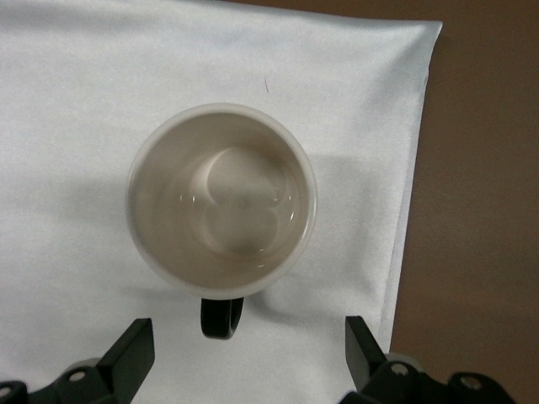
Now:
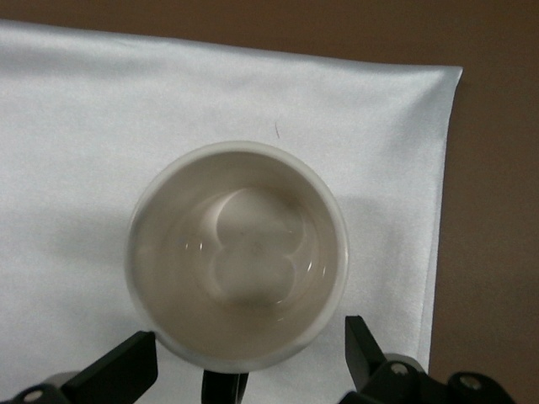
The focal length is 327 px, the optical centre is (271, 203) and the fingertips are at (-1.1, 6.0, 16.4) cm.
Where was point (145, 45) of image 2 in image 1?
[139, 0]
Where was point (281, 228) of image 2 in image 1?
[266, 184]
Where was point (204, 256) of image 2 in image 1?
[197, 209]
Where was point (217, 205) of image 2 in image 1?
[208, 163]
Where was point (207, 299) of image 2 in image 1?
[201, 246]
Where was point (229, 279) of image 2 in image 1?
[220, 230]
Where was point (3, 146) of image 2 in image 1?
[9, 101]
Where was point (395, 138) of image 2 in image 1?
[376, 92]
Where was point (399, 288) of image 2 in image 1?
[373, 228]
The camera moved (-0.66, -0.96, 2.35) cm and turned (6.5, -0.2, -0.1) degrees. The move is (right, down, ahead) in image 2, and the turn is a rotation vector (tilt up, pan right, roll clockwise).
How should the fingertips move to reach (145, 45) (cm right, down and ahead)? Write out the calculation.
Match in image 1: (139, 0)
Lens distortion: small
With the camera's turn undone = (139, 0) rotated by (-6.5, 0.2, 0.1) degrees = (148, 48)
Shift in x = 148 - 145 = 3 px, too small to triangulate
Depth by eye ≈ 24.1 cm
Right of the camera ≈ -9.4 cm
Down from the camera ≈ -11.8 cm
From the fingertips = (right, down, depth) - fingertips = (-9.4, -11.8, 24.1) - (-1.1, 6.0, 16.4) = (-8.3, -17.8, 7.7) cm
Is that point where the fingertips would close? no
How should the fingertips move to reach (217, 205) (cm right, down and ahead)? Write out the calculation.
Match in image 1: (208, 163)
Lens distortion: small
With the camera's turn undone = (208, 163) rotated by (-6.5, 0.2, 0.1) degrees = (210, 200)
Shift in x = 210 - 217 = -7 px, too small to triangulate
Depth by eye ≈ 21.2 cm
Right of the camera = (x - centre x) * depth / focal length = (217 - 271) * 21.2 / 327 = -3.5 cm
Down from the camera = (y - centre y) * depth / focal length = (205 - 203) * 21.2 / 327 = 0.1 cm
From the fingertips = (right, down, depth) - fingertips = (-3.5, 0.1, 21.2) - (-1.1, 6.0, 16.4) = (-2.4, -5.9, 4.8) cm
Is that point where the fingertips would close? no
